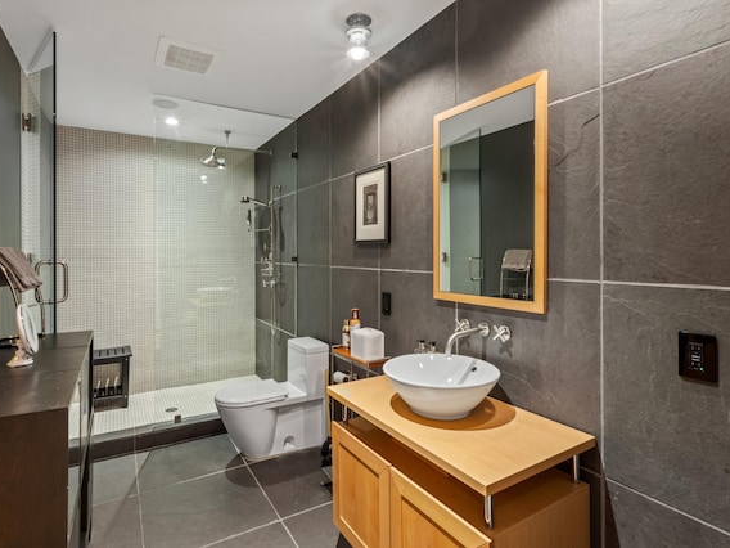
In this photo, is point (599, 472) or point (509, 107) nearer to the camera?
point (599, 472)

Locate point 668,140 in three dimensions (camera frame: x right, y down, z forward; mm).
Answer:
(872, -382, 1220)

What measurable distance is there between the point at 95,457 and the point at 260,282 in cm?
172

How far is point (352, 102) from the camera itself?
8.95 ft

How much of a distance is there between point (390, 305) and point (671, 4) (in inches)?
66.8

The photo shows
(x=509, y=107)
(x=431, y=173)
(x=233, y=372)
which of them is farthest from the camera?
(x=233, y=372)

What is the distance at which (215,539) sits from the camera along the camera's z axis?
200cm

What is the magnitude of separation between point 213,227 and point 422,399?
256 cm

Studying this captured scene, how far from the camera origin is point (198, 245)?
10.9 ft

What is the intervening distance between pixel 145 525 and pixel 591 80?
9.22ft

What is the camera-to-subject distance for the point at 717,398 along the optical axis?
1.13 m

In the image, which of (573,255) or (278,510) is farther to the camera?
(278,510)

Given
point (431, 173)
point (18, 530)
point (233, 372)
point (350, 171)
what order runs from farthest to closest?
point (233, 372)
point (350, 171)
point (431, 173)
point (18, 530)

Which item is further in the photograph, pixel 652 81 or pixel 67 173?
pixel 67 173

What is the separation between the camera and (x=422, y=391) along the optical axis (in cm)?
142

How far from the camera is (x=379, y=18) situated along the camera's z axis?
2047 millimetres

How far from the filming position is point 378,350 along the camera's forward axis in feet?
7.84

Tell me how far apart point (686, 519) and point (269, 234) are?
125 inches

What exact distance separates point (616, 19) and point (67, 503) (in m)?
2.14

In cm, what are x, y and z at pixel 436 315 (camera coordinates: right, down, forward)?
(35, 21, 208)

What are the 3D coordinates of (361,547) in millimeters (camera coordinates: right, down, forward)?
(-15, 1089, 1649)

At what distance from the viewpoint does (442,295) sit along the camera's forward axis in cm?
201

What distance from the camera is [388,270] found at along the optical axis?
2.43 metres
